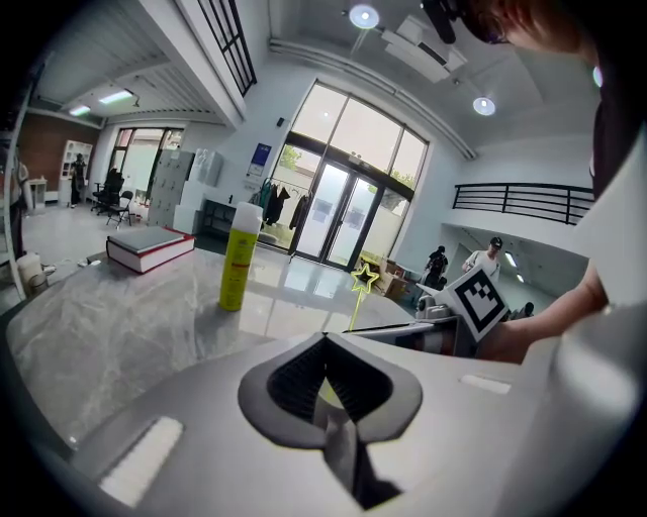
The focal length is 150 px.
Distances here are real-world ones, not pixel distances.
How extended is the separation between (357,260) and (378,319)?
11.434 ft

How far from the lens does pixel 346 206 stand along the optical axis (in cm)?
354.9

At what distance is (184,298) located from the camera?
0.888 feet

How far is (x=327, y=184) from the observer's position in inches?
132.00

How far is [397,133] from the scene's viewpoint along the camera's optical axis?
3.193 meters

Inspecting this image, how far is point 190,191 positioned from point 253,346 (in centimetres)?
335.8

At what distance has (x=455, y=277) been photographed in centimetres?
428.0

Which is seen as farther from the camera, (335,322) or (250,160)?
(250,160)

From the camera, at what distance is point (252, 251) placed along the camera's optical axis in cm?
29.4

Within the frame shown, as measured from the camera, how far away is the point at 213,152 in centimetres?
218.1

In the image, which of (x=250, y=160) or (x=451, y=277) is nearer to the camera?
(x=250, y=160)

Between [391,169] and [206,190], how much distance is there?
13.892 ft

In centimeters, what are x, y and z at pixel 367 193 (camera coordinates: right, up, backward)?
(111.7, 161.4, -354.7)

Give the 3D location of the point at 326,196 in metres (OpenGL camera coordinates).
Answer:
(0.082, 1.450, -3.427)

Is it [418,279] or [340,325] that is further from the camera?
[418,279]

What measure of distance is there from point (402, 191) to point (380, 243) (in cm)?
153.4

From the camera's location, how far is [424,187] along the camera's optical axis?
3.357 metres

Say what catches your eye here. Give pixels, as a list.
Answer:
- star (362, 278)
